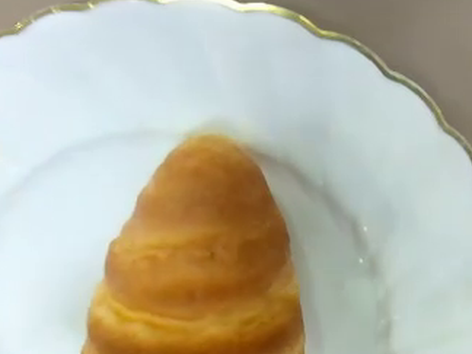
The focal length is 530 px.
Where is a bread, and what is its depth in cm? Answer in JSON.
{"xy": [195, 321], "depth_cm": 12.9}
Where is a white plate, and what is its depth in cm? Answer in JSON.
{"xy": [9, 147], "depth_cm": 14.6}
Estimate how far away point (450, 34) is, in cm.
12.0
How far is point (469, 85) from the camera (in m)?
0.125
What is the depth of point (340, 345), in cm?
16.4
